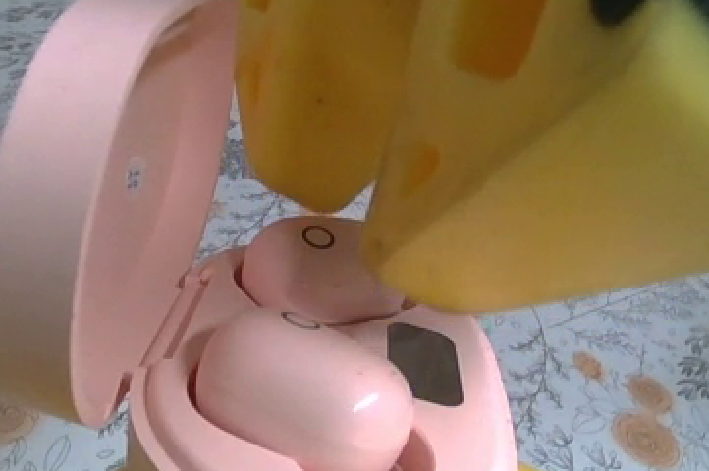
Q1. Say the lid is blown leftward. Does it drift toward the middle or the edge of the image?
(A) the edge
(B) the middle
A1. A

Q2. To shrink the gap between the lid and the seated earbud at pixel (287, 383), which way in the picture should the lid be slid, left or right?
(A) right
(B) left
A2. A

